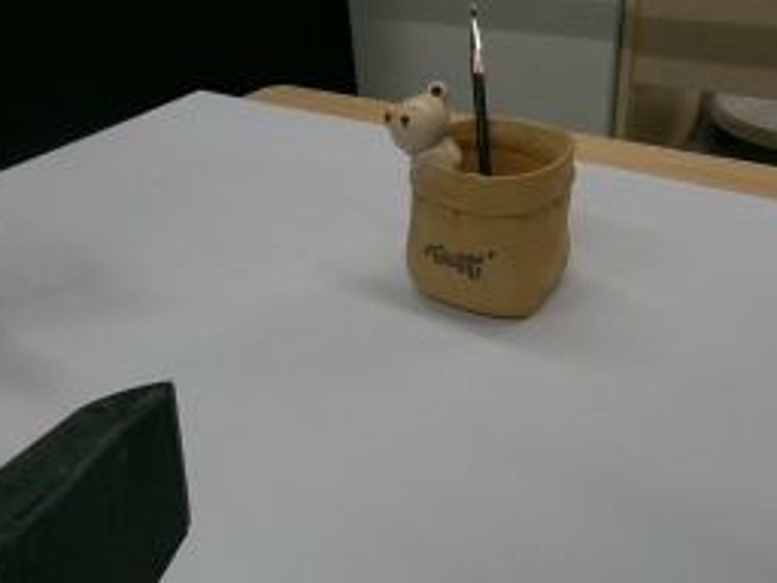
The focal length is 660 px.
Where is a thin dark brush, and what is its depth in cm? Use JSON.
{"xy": [478, 86], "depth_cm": 33.1}
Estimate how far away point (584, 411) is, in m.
0.278
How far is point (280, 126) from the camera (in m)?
0.577
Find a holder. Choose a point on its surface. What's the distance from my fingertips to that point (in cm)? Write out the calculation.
Where the fingertips would meet: pixel (481, 402), depth: about 11.2 cm
Holder: pixel (493, 220), depth: about 29.5 cm
Forward = object depth - fingertip depth = 29.5 - 11.2 = 18.3 cm
Right of the fingertips: about 2.0 cm
Down from the fingertips: about -7.1 cm
Distance = sqrt(forward^2 + right^2 + down^2) = sqrt(18.3^2 + 2.0^2 + (-7.1)^2) = 19.7 cm
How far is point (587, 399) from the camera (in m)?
0.283
